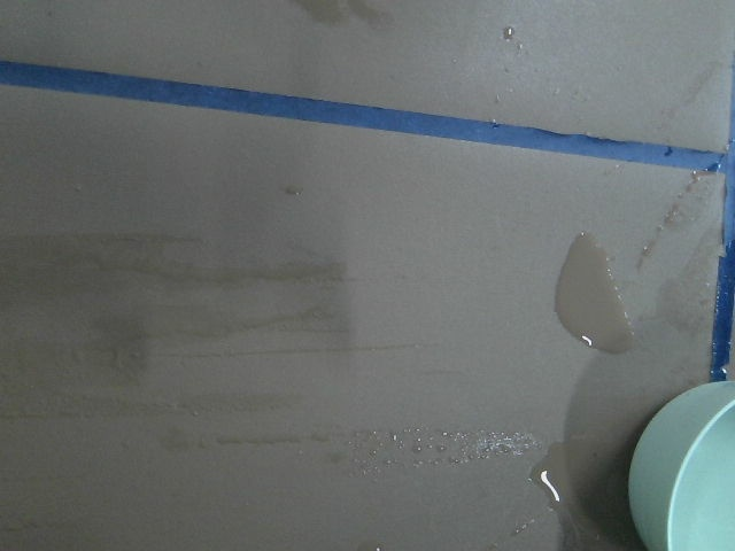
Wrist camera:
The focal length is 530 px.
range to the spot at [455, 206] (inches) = 10
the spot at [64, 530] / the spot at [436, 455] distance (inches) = 6
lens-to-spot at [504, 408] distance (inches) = 10
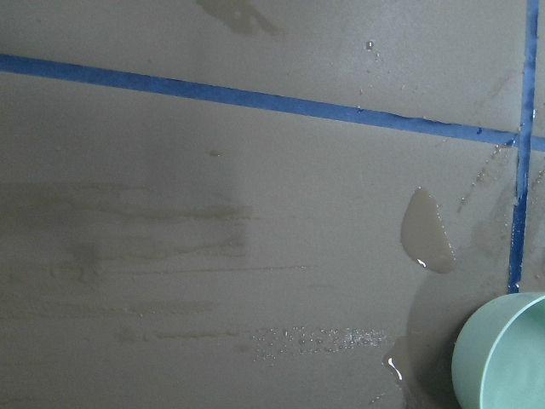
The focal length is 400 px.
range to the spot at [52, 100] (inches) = 9
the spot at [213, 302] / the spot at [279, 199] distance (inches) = 3
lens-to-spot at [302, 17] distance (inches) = 10
